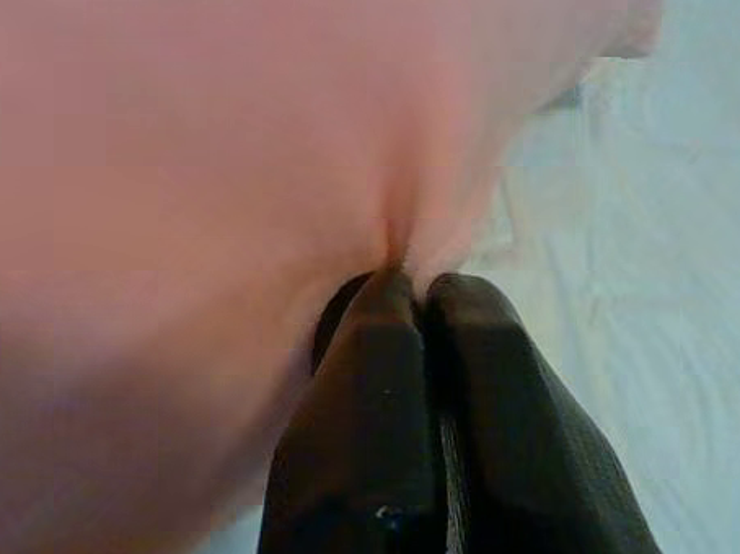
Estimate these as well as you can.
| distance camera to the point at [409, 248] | 10 centimetres |
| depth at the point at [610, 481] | 6 centimetres |
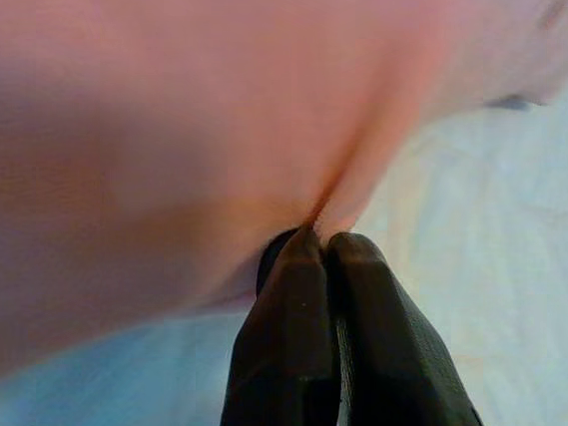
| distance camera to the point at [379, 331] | 6 centimetres |
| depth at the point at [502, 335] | 21 centimetres |
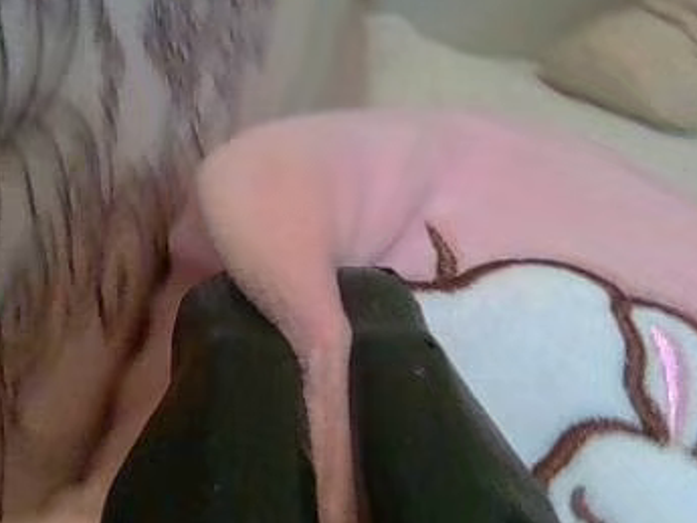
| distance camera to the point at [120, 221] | 17 centimetres |
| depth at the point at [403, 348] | 8 centimetres |
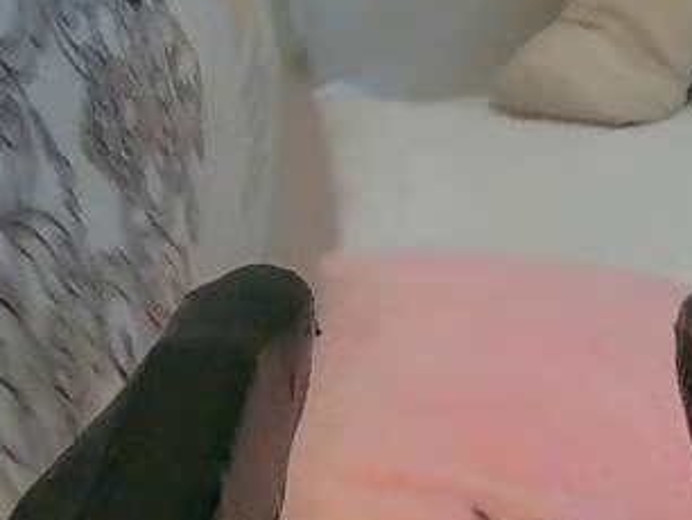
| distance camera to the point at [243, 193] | 50 centimetres |
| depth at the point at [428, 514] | 24 centimetres |
